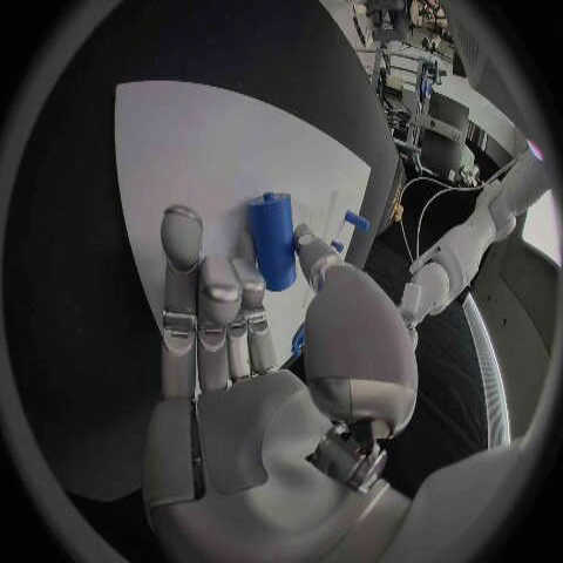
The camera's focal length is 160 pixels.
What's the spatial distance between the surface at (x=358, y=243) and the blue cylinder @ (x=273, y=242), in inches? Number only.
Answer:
16
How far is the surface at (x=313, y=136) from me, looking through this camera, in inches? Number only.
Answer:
5
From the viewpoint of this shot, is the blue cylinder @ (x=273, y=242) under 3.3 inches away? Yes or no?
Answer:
No.
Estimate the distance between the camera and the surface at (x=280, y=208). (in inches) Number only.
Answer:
4
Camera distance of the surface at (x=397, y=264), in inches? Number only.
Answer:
81
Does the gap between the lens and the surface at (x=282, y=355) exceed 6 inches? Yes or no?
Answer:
Yes.
